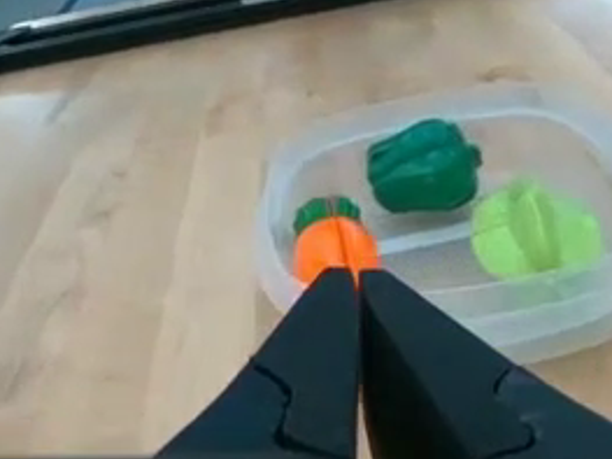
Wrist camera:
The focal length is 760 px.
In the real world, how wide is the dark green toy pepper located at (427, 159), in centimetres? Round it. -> about 6 centimeters
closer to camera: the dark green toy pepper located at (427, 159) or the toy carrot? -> the toy carrot
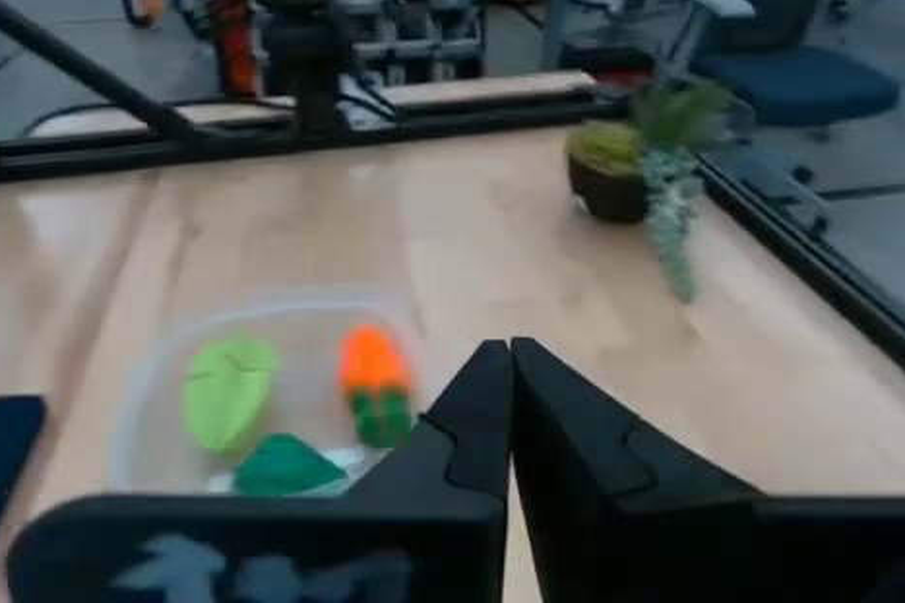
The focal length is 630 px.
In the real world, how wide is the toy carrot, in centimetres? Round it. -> about 4 centimeters
